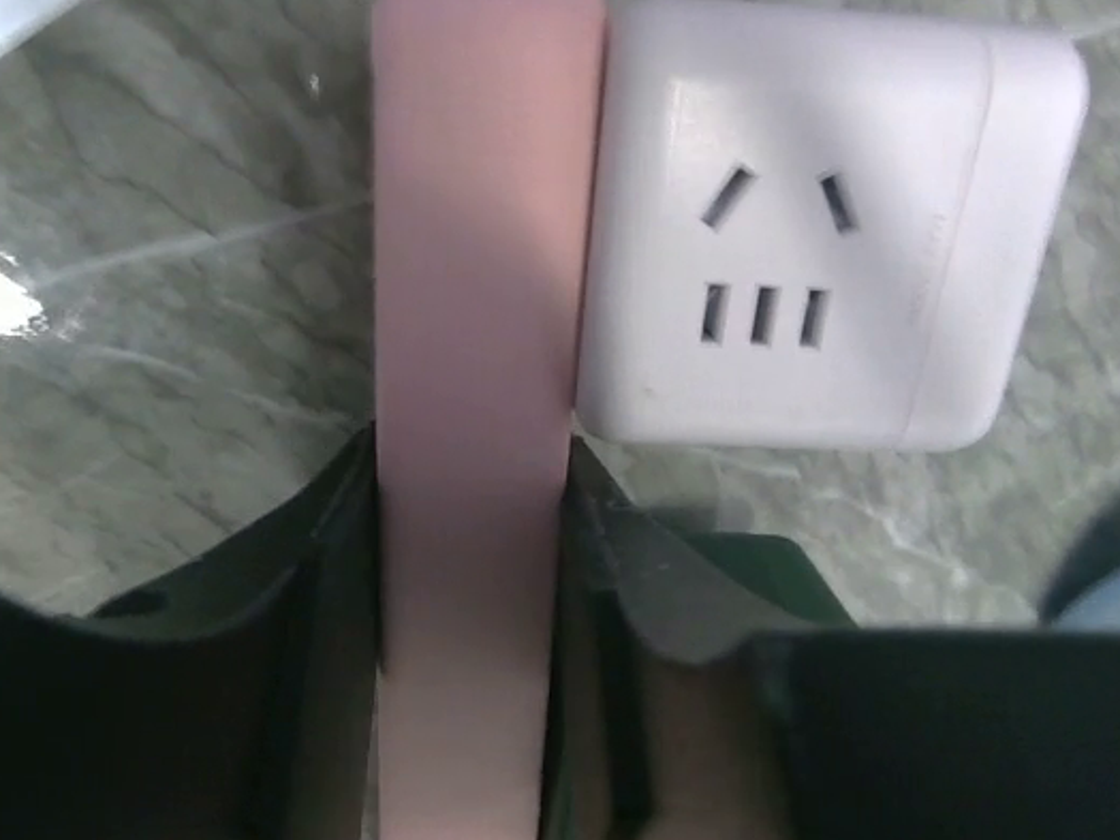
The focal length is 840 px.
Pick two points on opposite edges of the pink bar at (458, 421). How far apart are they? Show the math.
Physical size ~ 2.5 cm
Edges: (379, 421), (569, 421)
Apparent size = 569 - 379 = 190 px
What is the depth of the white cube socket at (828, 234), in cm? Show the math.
Physical size ~ 5.5 cm
Edges: (595, 213), (1042, 254)
Apparent size = sqrt((1042 - 595)**2 + (254 - 213)**2) = 449 px
Depth = focal length * physical size / apparent size = 840 * 5.5 / 449 = 10.3 cm
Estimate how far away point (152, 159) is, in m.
0.131
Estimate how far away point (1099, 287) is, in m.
0.202
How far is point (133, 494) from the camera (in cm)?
14.9
